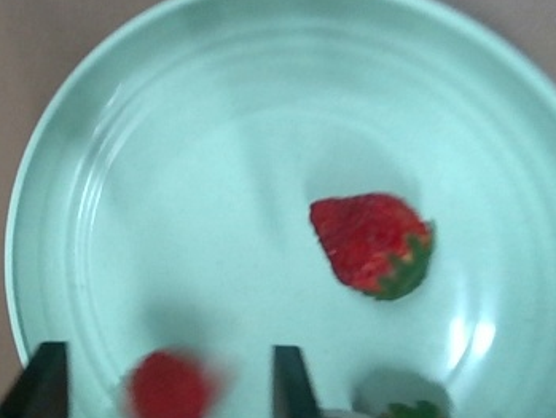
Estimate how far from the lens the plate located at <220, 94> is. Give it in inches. 8.1 inches.
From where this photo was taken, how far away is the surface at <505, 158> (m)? 0.190 metres.
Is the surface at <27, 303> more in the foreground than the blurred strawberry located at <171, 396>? Nope.
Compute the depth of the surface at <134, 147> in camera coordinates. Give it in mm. 216 millimetres.
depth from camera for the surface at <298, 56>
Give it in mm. 196 millimetres.
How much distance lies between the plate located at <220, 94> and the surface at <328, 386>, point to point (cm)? 10.7 centimetres.
